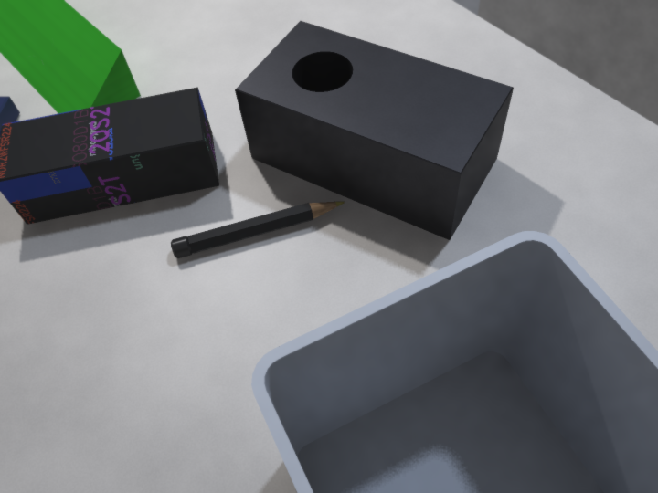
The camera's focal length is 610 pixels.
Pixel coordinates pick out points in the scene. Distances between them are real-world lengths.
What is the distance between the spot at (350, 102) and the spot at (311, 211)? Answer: Approximately 0.055 meters.
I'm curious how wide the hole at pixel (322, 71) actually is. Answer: Approximately 0.030 meters.
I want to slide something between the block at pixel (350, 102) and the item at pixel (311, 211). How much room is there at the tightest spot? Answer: Approximately 0.006 meters.
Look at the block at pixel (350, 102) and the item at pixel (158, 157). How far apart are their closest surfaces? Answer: Approximately 0.019 meters.
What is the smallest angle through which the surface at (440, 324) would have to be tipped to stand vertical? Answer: Approximately 0 deg.
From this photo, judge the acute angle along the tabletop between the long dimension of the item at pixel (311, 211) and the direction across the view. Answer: Approximately 17 deg.
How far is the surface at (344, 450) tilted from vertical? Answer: Approximately 90 deg.
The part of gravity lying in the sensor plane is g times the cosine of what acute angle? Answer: Approximately 55 deg.
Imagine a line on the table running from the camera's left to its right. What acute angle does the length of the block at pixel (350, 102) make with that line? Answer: Approximately 31 deg.
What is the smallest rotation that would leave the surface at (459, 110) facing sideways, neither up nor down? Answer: Approximately 90 deg.
